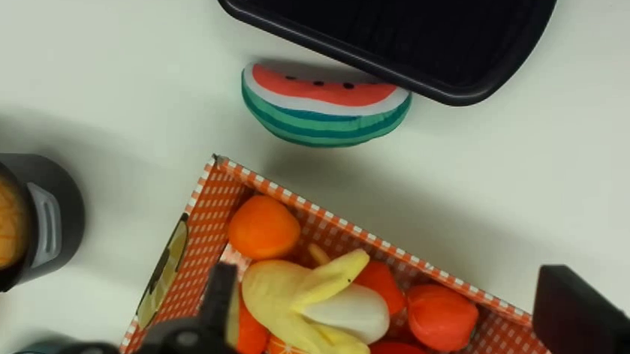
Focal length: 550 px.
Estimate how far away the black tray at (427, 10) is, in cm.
40.6
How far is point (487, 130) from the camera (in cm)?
44.2
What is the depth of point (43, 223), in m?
0.41
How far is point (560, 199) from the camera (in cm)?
44.1
